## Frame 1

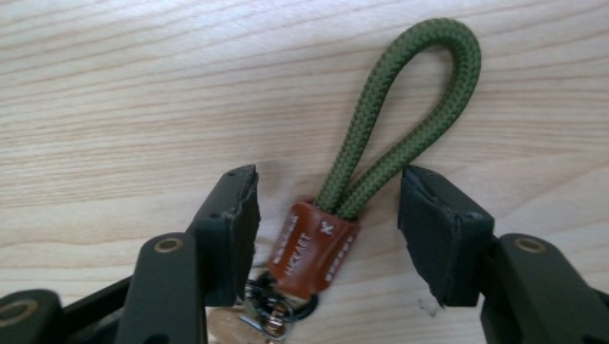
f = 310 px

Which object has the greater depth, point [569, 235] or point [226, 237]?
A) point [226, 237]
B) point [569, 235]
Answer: B)
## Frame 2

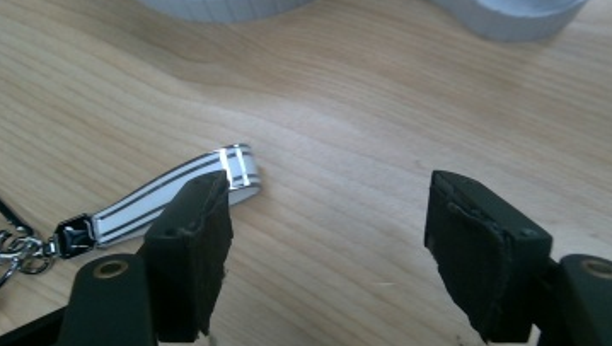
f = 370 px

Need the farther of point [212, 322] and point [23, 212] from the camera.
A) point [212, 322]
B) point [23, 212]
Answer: B)
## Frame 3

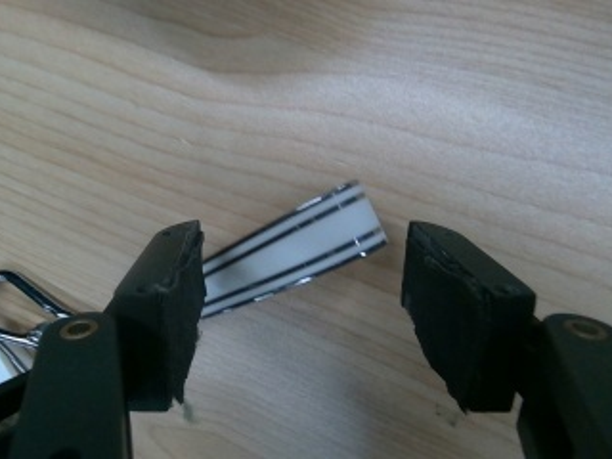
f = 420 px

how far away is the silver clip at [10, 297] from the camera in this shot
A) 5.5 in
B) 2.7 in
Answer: A)
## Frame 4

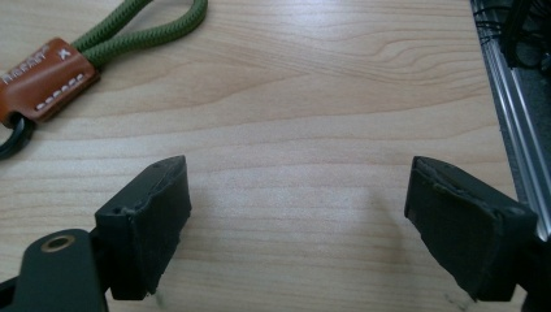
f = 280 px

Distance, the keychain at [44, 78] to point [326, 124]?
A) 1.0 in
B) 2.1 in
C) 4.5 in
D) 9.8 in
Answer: C)
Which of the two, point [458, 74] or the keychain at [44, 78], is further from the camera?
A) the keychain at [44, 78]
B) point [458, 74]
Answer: B)
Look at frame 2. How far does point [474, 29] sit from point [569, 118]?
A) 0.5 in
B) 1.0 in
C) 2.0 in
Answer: C)
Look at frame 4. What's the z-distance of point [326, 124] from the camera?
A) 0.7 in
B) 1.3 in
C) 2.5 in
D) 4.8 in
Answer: D)
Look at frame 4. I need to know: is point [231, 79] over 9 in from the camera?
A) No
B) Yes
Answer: A)
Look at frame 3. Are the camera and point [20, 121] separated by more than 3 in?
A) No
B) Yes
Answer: B)
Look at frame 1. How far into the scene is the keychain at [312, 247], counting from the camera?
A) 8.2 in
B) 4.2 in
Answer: B)
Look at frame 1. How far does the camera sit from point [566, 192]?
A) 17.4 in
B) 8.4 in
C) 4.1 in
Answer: C)
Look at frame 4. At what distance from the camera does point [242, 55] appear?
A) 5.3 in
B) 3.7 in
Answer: A)
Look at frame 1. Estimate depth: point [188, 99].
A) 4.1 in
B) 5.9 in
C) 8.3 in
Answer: A)
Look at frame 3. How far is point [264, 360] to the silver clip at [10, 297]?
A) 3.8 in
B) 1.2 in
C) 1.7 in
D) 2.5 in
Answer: A)
